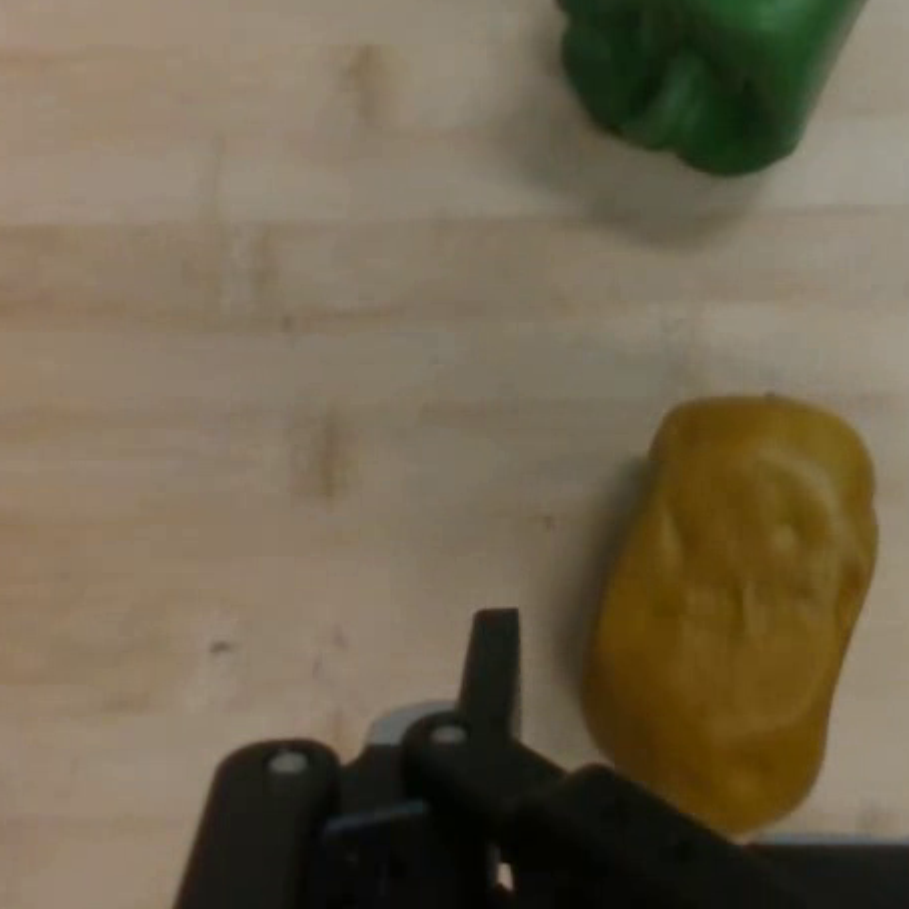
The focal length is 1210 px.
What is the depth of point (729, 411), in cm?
26.1
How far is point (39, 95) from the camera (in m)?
0.317
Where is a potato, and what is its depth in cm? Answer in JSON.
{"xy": [741, 597], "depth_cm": 24.5}
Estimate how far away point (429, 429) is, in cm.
30.0
